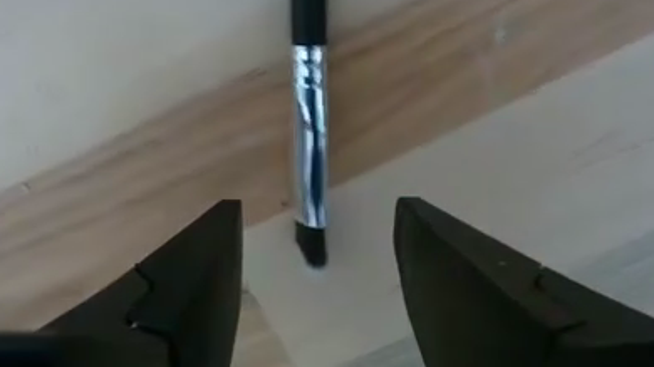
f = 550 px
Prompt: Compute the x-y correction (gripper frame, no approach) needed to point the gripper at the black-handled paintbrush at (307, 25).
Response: Go 0.004 meters to the left and 0.037 meters up.

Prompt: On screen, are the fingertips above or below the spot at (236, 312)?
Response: In the 2D image, the fingertips are above the spot at (236, 312).

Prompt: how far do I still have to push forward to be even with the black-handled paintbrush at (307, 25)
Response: About 0.018 meters along the axis.

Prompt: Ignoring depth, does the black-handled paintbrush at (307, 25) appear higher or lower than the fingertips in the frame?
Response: The black-handled paintbrush at (307, 25) is higher in the frame.

